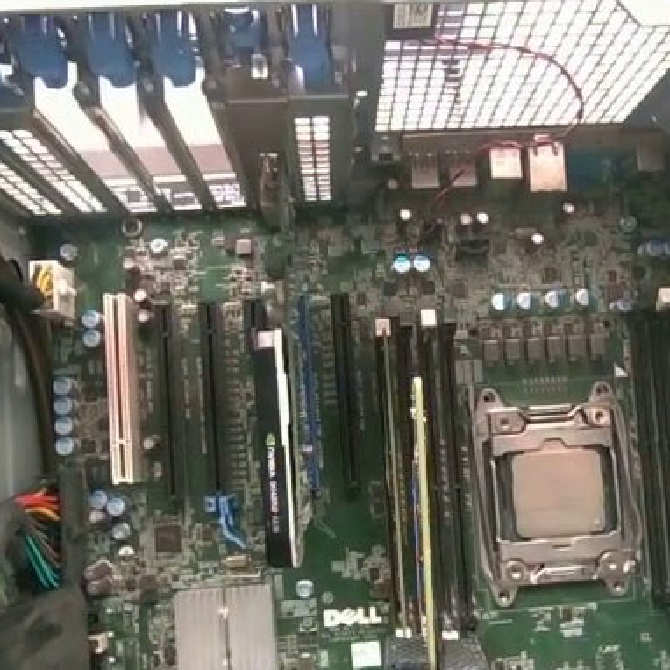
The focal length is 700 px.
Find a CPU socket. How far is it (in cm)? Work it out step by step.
Pixel: (556, 513)
Edges: (545, 406), (564, 581)
Span in pixels = sqrt((564 - 545)^2 + (581 - 406)^2) = 176 px
Actual span ≈ 8.2 cm
Depth = focal length * actual span / span in pixels = 700 * 8.2 / 176 = 32.6 cm
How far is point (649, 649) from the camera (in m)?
0.331
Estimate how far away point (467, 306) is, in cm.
33.5
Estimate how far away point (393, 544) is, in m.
0.324
